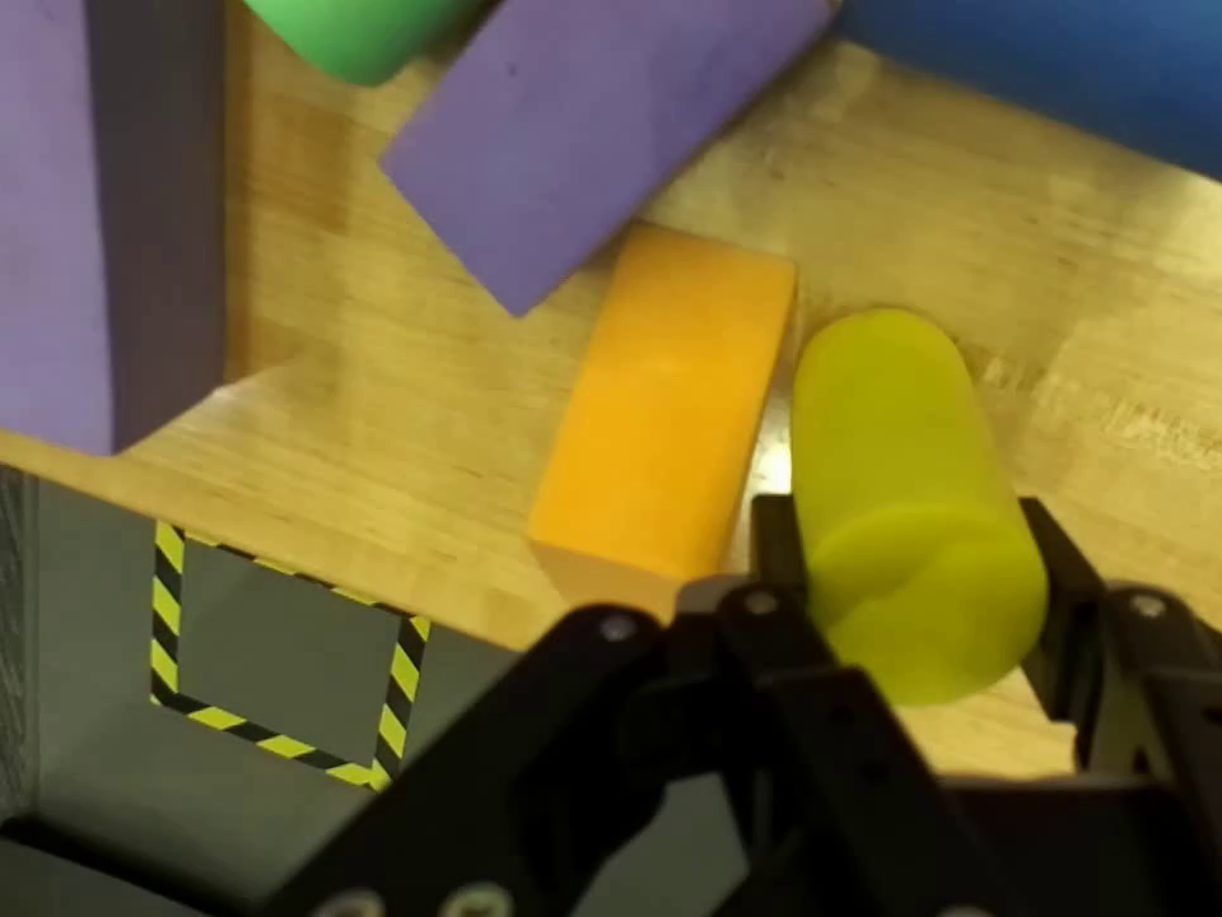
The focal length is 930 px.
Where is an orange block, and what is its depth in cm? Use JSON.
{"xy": [668, 396], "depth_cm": 17.4}
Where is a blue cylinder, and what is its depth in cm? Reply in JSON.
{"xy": [1139, 69], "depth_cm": 13.8}
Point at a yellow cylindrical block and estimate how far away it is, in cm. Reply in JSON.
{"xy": [912, 498], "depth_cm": 13.5}
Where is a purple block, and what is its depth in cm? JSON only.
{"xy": [611, 135], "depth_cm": 16.1}
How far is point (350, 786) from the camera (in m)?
1.681
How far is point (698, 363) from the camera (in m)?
0.178
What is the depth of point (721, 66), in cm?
15.4
